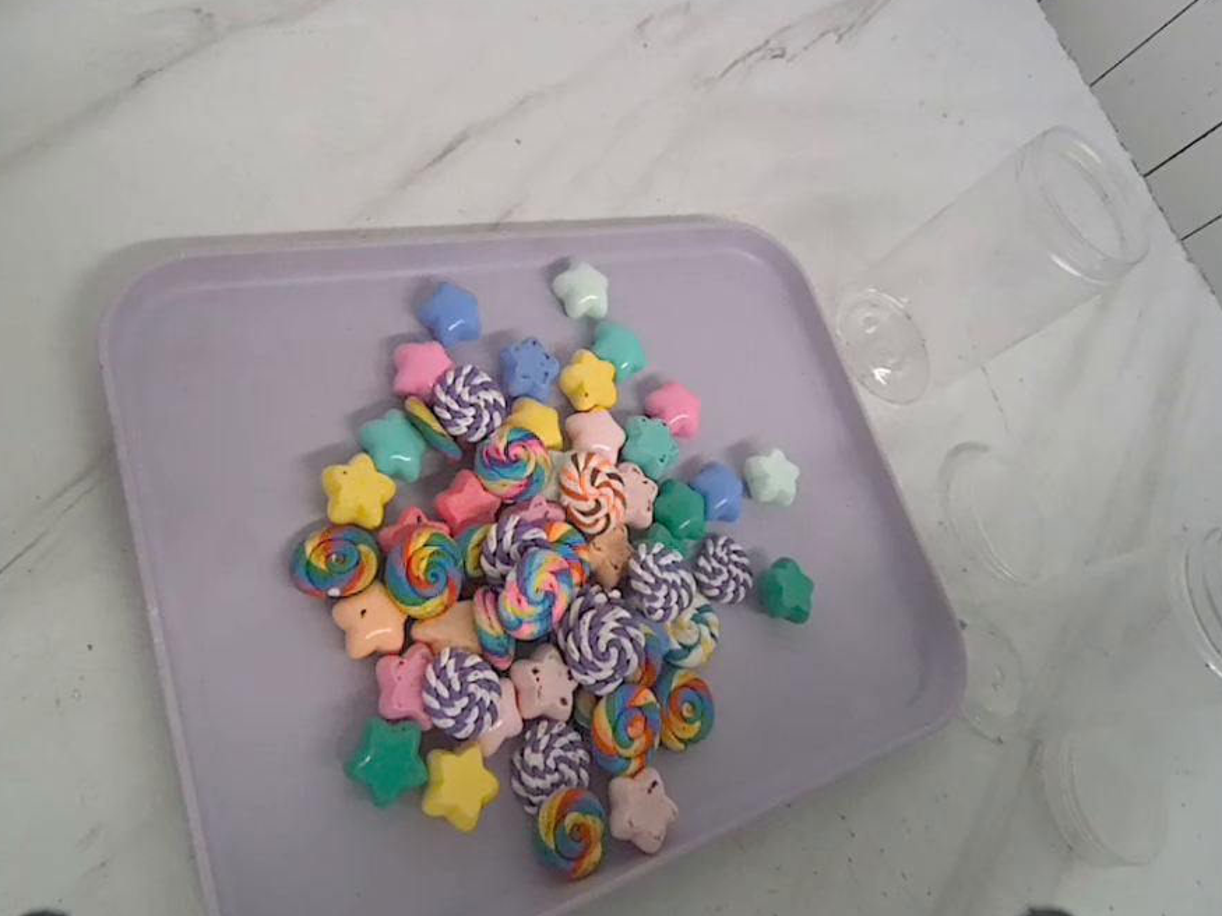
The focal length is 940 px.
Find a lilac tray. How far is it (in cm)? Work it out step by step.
Pixel: (249, 338)
Opposite edges: (473, 235), (608, 890)
Size in the image = sqrt((608 - 473)^2 + (890 - 235)^2) = 669 px
Actual size ≈ 22.1 cm
Distance = focal length * actual size / size in the image = 940 * 22.1 / 669 = 31.1 cm
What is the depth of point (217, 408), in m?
0.298
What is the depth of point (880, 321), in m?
0.447
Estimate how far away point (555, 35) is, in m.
0.452
